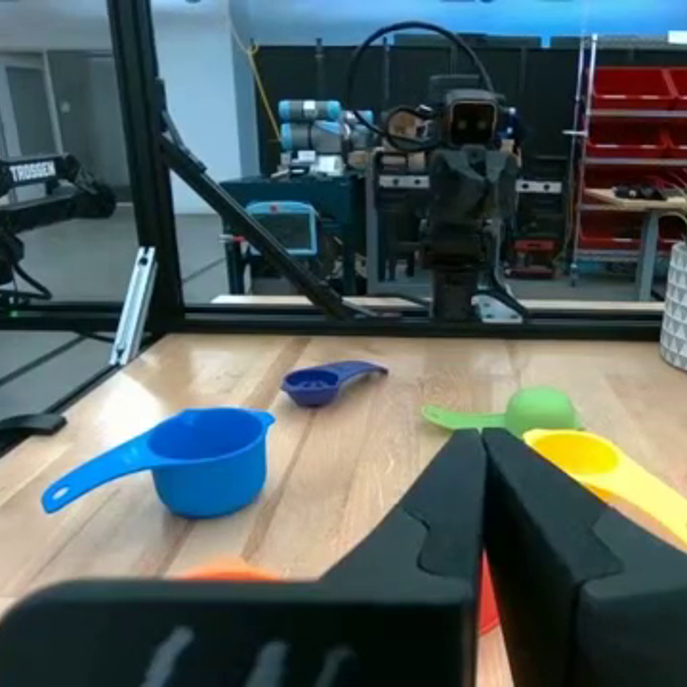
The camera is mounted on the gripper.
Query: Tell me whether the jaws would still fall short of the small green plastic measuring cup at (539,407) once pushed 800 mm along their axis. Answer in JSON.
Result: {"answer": false}
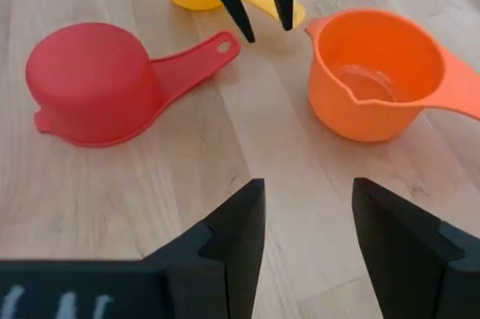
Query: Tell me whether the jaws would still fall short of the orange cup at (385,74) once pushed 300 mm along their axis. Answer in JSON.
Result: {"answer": false}
